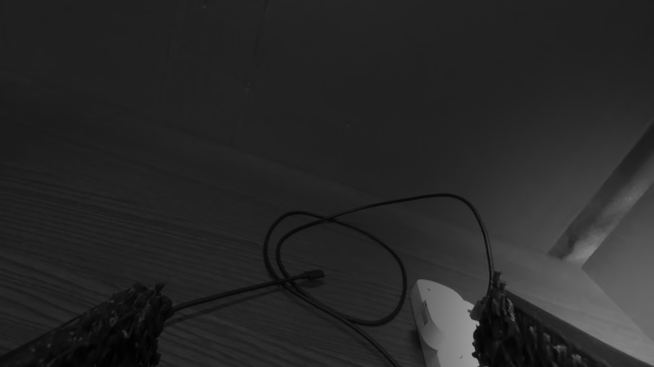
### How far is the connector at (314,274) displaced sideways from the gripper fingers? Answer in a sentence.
In the left-right direction, the connector at (314,274) is displaced from the claw by 1.3 cm to the left.

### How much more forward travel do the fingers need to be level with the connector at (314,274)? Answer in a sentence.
The remaining forward travel before the fingers are even with the connector at (314,274) is 22.2 cm.

